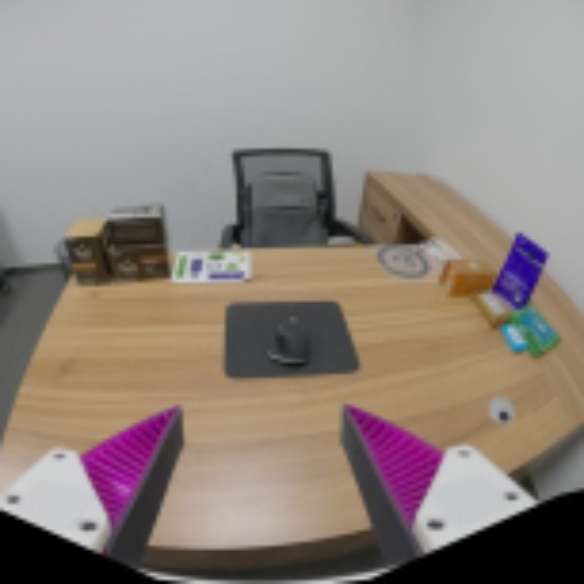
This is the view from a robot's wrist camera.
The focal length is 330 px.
**Question:** What is the depth value of point (x=368, y=59), in centimetres? Return JSON.
**Answer:** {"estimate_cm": 157}

**Question:** Which is closest to the camera between point (x=253, y=219) and point (x=17, y=154)? Return JSON.
**Answer:** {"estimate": "point (x=253, y=219)"}

**Question:** the camera and point (x=356, y=398) more than 36 cm apart? Return JSON.
**Answer:** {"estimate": true}

